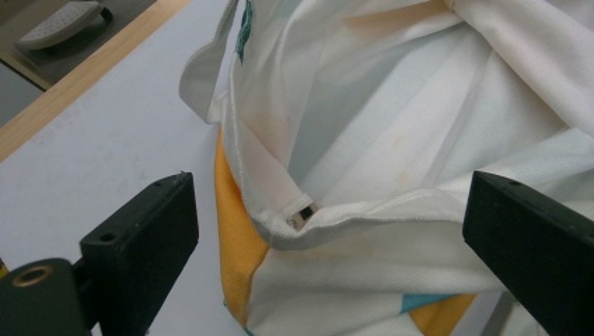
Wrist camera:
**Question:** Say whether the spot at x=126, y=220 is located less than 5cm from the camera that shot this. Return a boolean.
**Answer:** False

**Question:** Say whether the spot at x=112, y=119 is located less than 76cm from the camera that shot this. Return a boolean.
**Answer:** True

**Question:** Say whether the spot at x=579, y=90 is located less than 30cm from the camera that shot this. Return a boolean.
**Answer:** True

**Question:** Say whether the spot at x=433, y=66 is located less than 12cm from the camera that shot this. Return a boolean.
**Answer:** False

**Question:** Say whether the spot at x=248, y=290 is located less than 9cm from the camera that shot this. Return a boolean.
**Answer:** False

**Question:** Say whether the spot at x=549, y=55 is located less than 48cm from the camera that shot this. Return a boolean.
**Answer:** True

